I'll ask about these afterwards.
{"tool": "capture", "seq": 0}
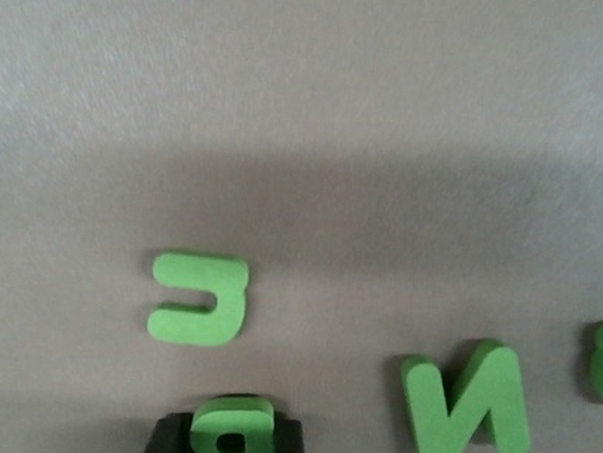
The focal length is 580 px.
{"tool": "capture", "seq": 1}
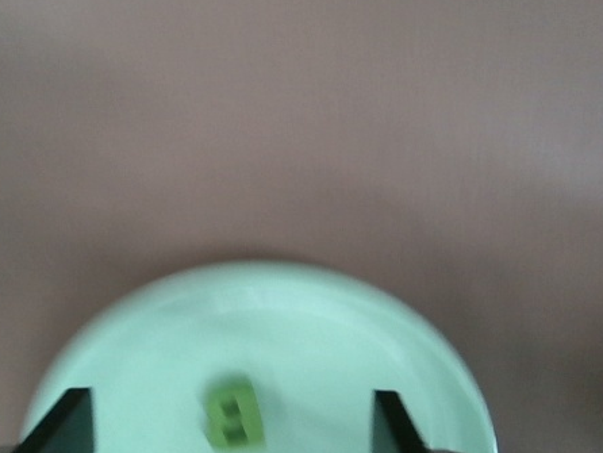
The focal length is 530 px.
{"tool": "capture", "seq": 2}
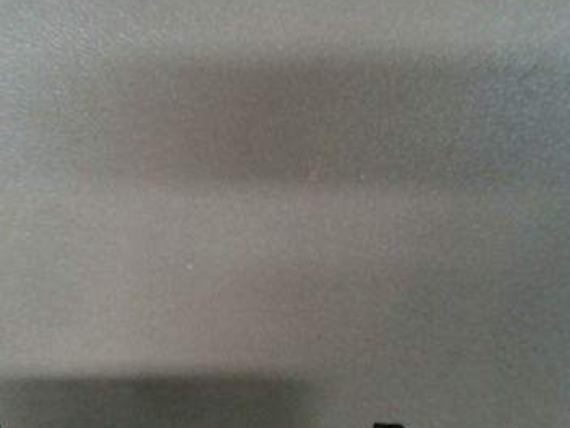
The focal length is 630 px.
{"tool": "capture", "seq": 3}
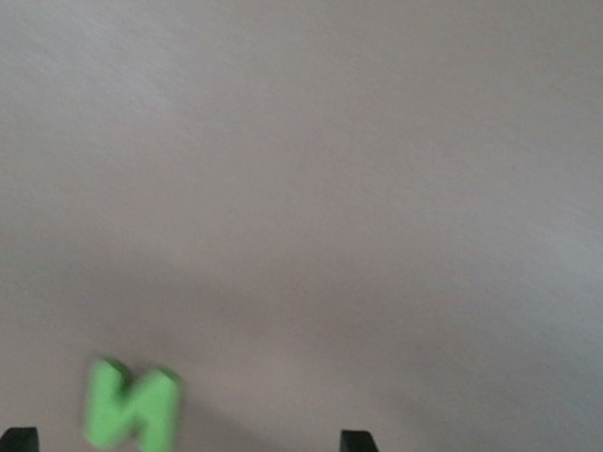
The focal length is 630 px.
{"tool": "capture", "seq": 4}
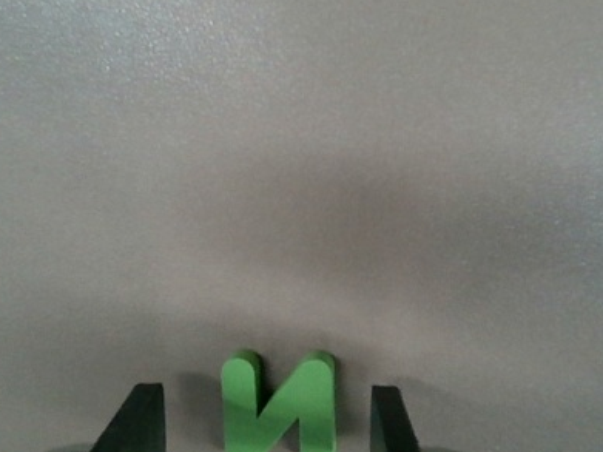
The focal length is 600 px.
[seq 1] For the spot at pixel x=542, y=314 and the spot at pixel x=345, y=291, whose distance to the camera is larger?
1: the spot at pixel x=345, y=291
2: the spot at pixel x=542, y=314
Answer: 2
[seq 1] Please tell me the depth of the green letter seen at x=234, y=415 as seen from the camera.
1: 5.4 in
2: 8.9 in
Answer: 2
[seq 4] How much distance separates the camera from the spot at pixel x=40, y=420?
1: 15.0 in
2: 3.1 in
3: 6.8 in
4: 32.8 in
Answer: 3
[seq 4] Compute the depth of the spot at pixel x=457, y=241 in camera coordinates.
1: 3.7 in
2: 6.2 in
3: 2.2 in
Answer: 2
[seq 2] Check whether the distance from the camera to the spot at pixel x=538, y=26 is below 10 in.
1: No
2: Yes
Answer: 2
